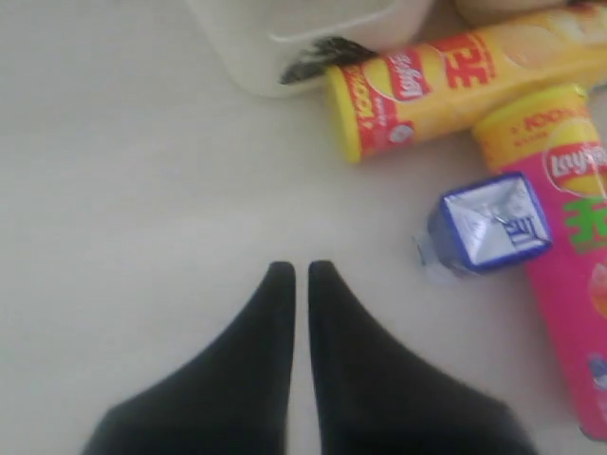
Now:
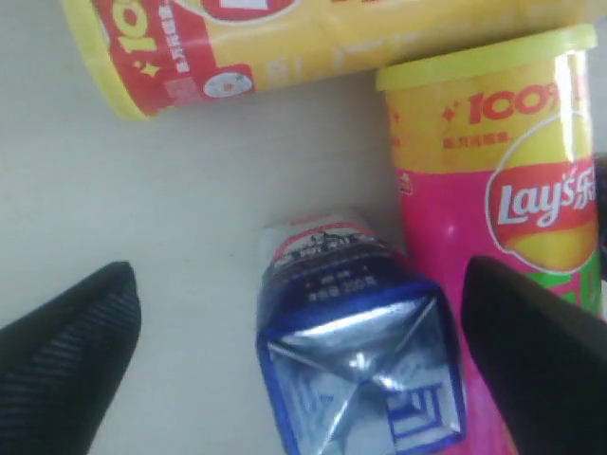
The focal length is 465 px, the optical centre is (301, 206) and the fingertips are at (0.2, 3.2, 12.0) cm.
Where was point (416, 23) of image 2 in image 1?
[490, 96]
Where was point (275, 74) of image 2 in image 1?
[423, 127]
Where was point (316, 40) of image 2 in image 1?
[444, 106]
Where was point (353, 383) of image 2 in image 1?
[487, 218]
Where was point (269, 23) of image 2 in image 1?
[423, 100]
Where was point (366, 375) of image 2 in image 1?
[493, 216]
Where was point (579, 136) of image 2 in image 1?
[586, 130]
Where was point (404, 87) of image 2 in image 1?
[488, 126]
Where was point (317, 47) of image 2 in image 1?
[444, 110]
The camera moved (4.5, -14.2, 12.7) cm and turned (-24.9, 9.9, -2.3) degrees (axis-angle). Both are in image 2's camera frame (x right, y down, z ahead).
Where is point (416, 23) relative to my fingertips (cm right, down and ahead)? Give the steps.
Match in image 1: (490, 96)
Lens distortion: small
Corrected for the turn = (490, 96) rotated by (24.9, -9.9, 2.3) degrees = (441, -136)
Shift in y = -136 - 23 = -159 px
Pixels from centre = -136 - 206 = -342 px
Depth = (focal length * move down - pixels from centre * move ahead) / shift = (465 * (-14.2) - (-342) * 12.7) / (-159) = (-6603 - (-4343.4)) / (-159) = -2259.6 / (-159) = 14.2 cm
Right of the camera = (x - centre x) * depth / focal length = (416 - 301) * 14.2 / 465 = 3.5 cm
Down from the camera = (y - centre y) * depth / focal length = (23 - 206) * 14.2 / 465 = -5.6 cm
Offset = (right, down, depth) - fingertips = (3.5, -5.6, 14.2) - (0.2, 3.2, 12.0) = (3.3, -8.8, 2.2) cm
Between the fingers? no
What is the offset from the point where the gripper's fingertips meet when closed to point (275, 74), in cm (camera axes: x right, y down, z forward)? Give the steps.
Match in image 1: (423, 127)
Lens distortion: small
Corrected for the turn = (423, 127) rotated by (24.9, -9.9, 2.3) degrees = (362, -102)
Shift in y = -102 - 74 = -176 px
Pixels from centre = -102 - 206 = -308 px
Depth = (focal length * move down - pixels from centre * move ahead) / shift = (465 * (-14.2) - (-308) * 12.7) / (-176) = (-6603 - (-3911.6)) / (-176) = -2691.4 / (-176) = 15.3 cm
Right of the camera = (x - centre x) * depth / focal length = (275 - 301) * 15.3 / 465 = -0.9 cm
Down from the camera = (y - centre y) * depth / focal length = (74 - 206) * 15.3 / 465 = -4.3 cm
Offset = (right, down, depth) - fingertips = (-0.9, -4.3, 15.3) - (0.2, 3.2, 12.0) = (-1.1, -7.5, 3.3) cm
Between the fingers? no
